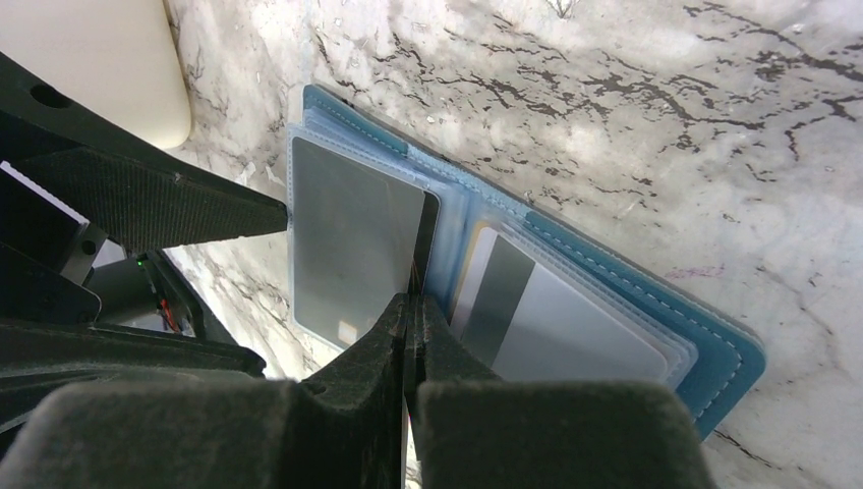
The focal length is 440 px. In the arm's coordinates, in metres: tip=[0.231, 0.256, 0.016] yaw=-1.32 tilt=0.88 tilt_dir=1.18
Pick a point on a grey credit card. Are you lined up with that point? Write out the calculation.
Grey credit card: pixel (363, 214)
Where the gripper would land, going straight down: (430, 294)
Offset right in the picture ≈ -0.019 m
Offset up in the picture ≈ 0.028 m
Picture right, in the arm's axes = (cos(yaw), sin(yaw)) = (cos(-1.32), sin(-1.32)) = (0.248, -0.969)
Picture up, in the arm's axes = (-sin(yaw), cos(yaw)) = (0.969, 0.248)
Move = offset right × picture right + offset up × picture up = -0.019 × (0.248, -0.969) + 0.028 × (0.969, 0.248) = (0.022, 0.025) m
Goal = tip + move = (0.231, 0.256) + (0.022, 0.025) = (0.253, 0.281) m
Distance to move = √(0.022² + 0.025²) = 0.033 m
Lined up (within 0.02 m)? 0.033 ≥ 0.02, so no
